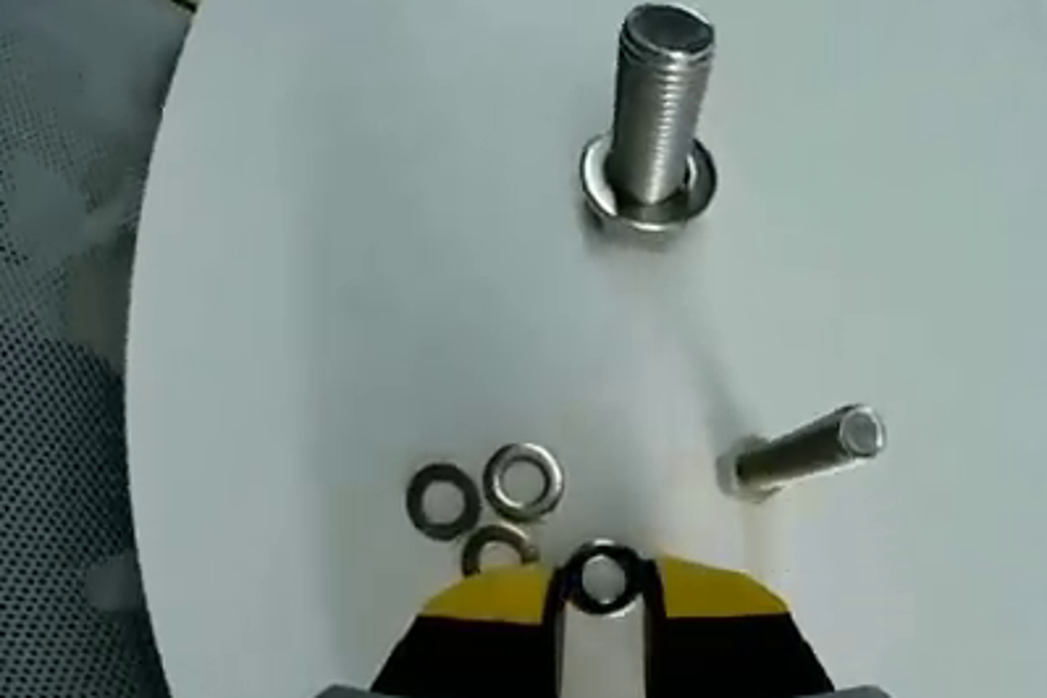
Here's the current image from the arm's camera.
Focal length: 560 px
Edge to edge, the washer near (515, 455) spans 1.9 cm.
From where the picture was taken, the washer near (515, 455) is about 13.4 cm away.
